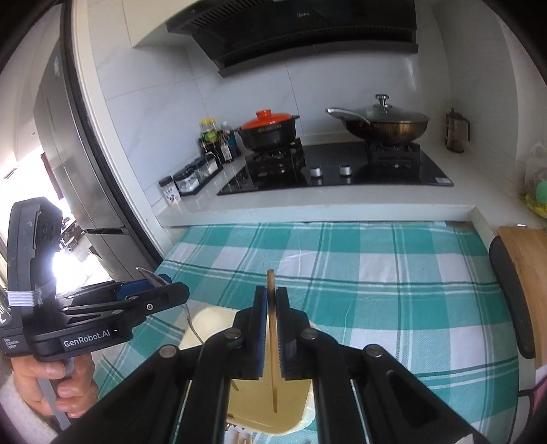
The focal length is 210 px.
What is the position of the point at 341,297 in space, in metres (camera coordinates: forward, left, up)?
(0.345, -0.126, -0.109)

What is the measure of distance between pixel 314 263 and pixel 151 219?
0.603m

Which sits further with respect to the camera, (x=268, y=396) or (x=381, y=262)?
(x=381, y=262)

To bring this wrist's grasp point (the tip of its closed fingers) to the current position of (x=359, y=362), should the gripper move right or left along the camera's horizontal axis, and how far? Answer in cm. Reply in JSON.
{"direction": "right", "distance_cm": 3.2}

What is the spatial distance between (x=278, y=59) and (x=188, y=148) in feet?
1.859

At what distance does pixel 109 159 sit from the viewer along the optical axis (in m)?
0.507

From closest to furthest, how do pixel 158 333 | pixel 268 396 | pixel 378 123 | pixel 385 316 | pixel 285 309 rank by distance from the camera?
pixel 285 309 < pixel 268 396 < pixel 385 316 < pixel 158 333 < pixel 378 123

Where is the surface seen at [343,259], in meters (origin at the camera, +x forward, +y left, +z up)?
(0.411, -0.152, -0.049)

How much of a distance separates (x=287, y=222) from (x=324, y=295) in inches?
9.54

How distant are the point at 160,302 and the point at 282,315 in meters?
0.100

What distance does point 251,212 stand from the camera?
56.3cm

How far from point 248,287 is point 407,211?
402 mm

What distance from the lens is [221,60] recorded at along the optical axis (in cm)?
66.0

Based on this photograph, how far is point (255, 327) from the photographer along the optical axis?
8.3 centimetres

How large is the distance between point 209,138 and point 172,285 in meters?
0.924

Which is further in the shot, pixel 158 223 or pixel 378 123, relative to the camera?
pixel 158 223

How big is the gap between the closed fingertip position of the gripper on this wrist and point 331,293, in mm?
262

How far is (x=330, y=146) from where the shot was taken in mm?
810

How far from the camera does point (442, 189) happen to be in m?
0.405

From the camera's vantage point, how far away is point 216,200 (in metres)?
0.656

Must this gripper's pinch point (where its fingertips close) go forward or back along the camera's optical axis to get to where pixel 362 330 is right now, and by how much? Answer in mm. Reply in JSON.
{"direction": "forward", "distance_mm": 156}

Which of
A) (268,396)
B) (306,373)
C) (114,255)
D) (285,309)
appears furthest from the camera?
(114,255)

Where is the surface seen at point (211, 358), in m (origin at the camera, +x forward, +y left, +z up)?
(0.061, 0.020, -0.042)

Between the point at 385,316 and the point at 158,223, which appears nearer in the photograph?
the point at 385,316

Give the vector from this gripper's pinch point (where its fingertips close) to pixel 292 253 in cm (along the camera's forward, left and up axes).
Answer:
(33.3, -4.9, -0.3)

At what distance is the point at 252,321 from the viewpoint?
0.283ft

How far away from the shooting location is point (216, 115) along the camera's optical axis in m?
0.947
